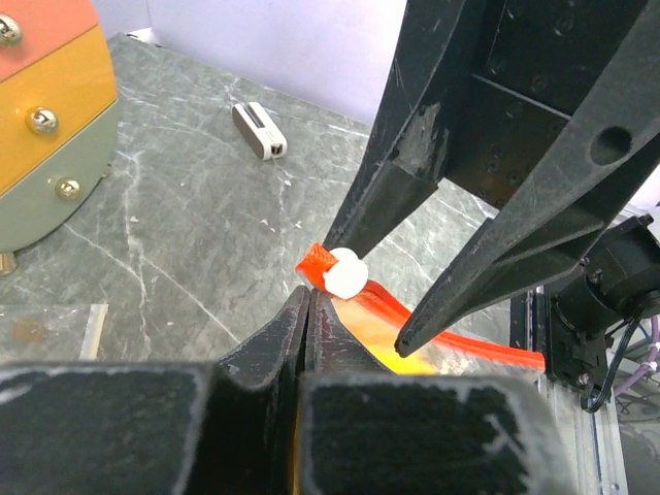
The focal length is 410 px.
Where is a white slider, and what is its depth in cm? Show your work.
Pixel: (347, 277)
Edge pixels: (340, 297), (352, 252)
Size in the image = √((352 − 340)² + (297 − 252)²) = 47 px
True size ≈ 1.6 cm
Depth = focal length × true size / size in the image = 410 × 1.6 / 47 = 14.0 cm
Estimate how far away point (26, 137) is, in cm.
33.0
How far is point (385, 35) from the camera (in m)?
0.599
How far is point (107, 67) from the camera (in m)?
0.398
